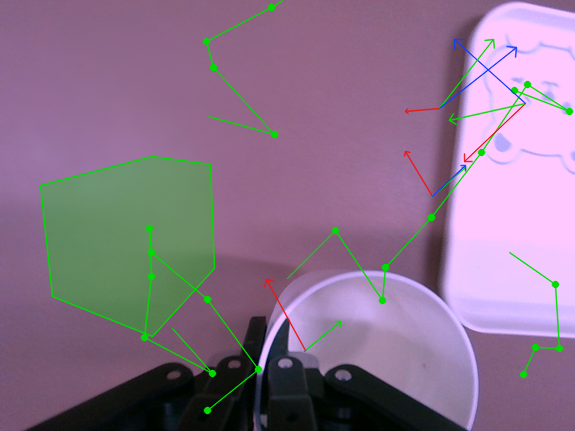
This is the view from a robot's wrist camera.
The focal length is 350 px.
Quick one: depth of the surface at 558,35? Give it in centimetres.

24.2

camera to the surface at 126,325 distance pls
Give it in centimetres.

21.6

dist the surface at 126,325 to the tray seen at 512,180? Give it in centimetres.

27.7

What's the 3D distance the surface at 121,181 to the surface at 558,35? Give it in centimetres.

31.1

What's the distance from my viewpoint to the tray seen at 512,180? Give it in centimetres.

24.4

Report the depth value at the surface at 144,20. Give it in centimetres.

21.1

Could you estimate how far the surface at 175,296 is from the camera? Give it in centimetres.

22.0

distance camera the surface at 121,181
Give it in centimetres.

21.3

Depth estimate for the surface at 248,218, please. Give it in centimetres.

22.4

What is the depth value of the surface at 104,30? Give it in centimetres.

20.8

